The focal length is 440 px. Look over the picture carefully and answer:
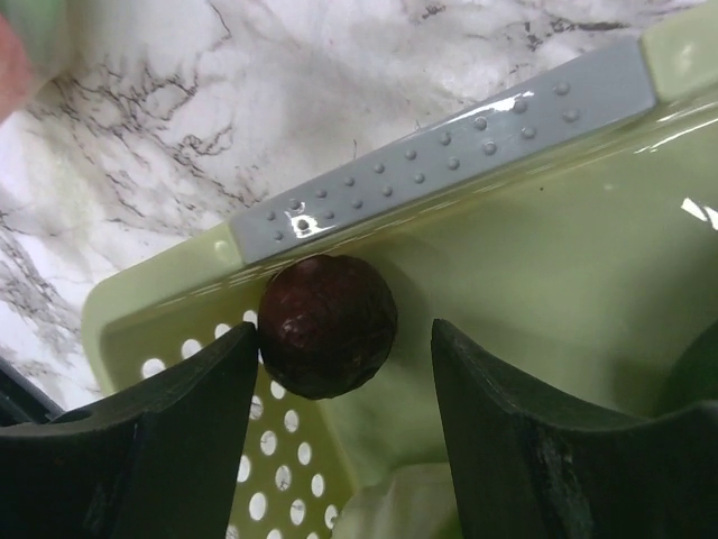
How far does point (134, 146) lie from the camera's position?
0.209 meters

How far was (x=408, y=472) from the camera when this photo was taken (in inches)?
5.95

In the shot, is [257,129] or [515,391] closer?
[515,391]

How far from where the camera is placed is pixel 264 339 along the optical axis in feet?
0.425

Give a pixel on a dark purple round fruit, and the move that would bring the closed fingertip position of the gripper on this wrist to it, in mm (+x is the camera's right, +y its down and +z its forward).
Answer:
[327,325], offset (-3, -5, -31)

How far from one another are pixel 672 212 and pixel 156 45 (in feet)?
0.688

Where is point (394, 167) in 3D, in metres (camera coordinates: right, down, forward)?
(0.006, -0.018, 0.077)

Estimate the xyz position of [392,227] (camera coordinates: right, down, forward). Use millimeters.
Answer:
(11, -16, 163)

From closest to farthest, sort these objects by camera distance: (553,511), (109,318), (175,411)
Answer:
(553,511) < (175,411) < (109,318)

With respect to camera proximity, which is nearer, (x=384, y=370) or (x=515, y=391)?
(x=515, y=391)

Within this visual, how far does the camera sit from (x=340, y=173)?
0.081 m

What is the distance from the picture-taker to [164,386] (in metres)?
0.089

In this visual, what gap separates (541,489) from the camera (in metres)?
0.057

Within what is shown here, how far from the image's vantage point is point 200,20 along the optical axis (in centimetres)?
18.1

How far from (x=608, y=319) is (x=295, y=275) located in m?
0.102

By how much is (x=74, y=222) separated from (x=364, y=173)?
0.728 ft

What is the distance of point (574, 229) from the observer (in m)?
0.142

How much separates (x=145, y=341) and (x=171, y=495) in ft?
0.218
